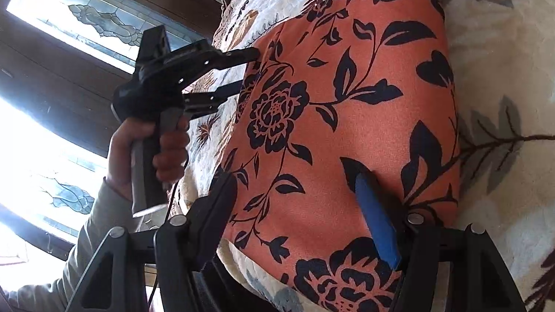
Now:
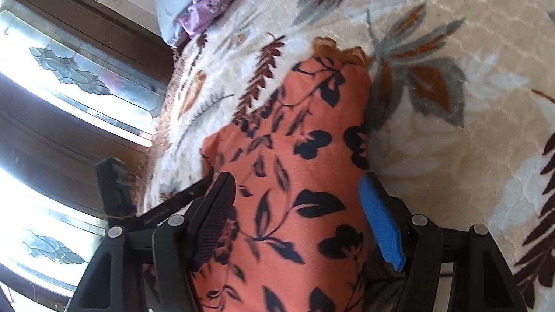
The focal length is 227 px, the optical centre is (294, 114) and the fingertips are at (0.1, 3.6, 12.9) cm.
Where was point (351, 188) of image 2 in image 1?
[437, 22]
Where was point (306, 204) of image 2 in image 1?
[397, 33]
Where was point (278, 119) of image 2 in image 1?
out of view
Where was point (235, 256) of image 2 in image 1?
[299, 134]
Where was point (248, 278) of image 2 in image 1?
[317, 155]
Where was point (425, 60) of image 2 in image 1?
out of view
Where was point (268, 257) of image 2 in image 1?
[350, 114]
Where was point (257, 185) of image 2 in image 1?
[332, 51]
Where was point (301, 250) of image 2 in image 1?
[397, 80]
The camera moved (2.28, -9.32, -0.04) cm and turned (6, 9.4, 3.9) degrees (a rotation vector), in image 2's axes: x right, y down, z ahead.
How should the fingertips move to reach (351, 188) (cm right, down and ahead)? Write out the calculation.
Same point in image 1: (437, 22)
Lens distortion: too large to triangulate
Estimated depth ≈ 12.8 cm
Right of the camera ≈ 3.4 cm
Down from the camera ≈ 4.4 cm
Offset = (right, down, depth) - fingertips = (3.4, 4.4, 12.8) - (0.1, 3.6, 12.9) = (3.3, 0.8, -0.1) cm
Between the fingers? maybe
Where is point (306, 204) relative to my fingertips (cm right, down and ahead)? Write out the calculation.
Same point in image 1: (397, 33)
Lens distortion: too large to triangulate
Estimated depth ≈ 12.8 cm
Right of the camera ≈ 0.7 cm
Down from the camera ≈ 5.4 cm
Offset = (right, down, depth) - fingertips = (0.7, 5.4, 12.8) - (0.1, 3.6, 12.9) = (0.6, 1.8, -0.1) cm
Between the fingers? maybe
